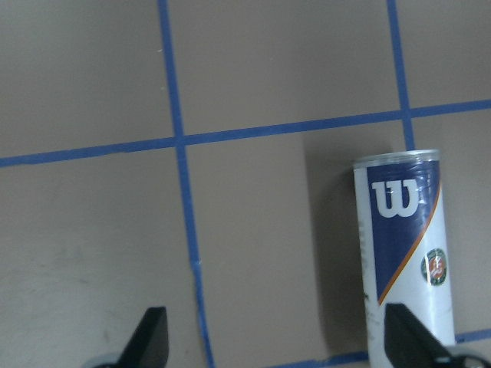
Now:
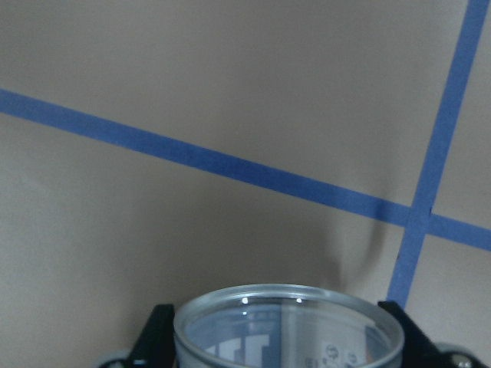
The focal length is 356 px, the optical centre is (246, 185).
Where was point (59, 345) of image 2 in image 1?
[283, 226]
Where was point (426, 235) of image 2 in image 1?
[411, 118]
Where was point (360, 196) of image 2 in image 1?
[377, 114]
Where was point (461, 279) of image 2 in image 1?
[434, 130]
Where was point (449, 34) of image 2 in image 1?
[385, 31]
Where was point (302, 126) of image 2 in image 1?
[341, 95]
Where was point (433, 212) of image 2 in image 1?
[410, 108]
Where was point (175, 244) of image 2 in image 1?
[311, 165]
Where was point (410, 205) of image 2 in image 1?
[399, 109]
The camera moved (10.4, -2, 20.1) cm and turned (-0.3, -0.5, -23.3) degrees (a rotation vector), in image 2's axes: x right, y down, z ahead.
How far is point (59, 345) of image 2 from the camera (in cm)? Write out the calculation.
In image 1: (283, 226)
Lens distortion: small
Without the rotation = (283, 226) rotated by (0.3, 0.5, 23.3) degrees = (267, 236)
Disparity in x = 267 − 59 = 208 px
Pixels from centre = 267 − 246 = 21 px
Depth = (focal length × move right − pixels from centre × move ahead) / disparity = (356 × 10.4 − 21 × 20.1) / 208 = (3702.4 − 422.1) / 208 = 3280.3 / 208 = 15.8 cm
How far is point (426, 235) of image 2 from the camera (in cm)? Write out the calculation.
In image 1: (411, 118)
Lens distortion: small
Without the rotation = (411, 118) rotated by (0.3, 0.5, 23.3) degrees = (428, 188)
Disparity in y = 188 − 235 = -47 px
Pixels from centre = 188 − 185 = 3 px
Depth = (focal length × move down − pixels from centre × move ahead) / disparity = (356 × (-2) − 3 × 20.1) / (-47) = (-712 − 60.3) / (-47) = -772.3 / (-47) = 16.4 cm
